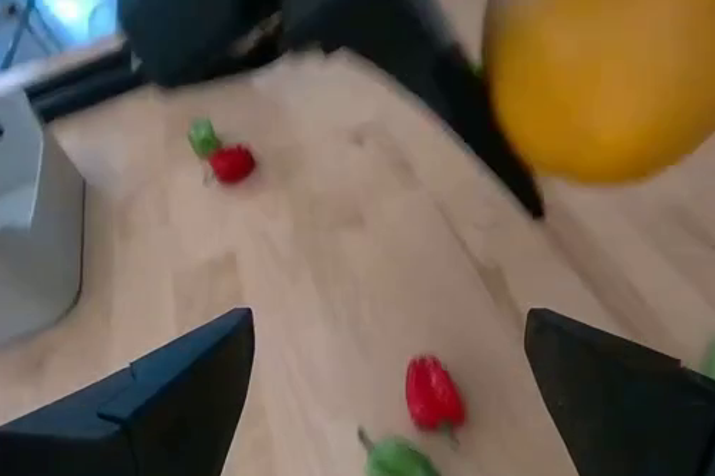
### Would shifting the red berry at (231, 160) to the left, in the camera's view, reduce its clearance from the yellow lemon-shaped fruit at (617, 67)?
no

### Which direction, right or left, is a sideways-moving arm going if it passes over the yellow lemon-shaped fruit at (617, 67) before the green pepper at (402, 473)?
left

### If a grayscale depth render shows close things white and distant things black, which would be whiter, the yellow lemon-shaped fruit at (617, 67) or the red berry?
the yellow lemon-shaped fruit

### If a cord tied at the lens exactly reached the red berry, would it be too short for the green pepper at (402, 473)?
no

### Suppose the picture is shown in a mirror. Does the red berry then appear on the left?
no

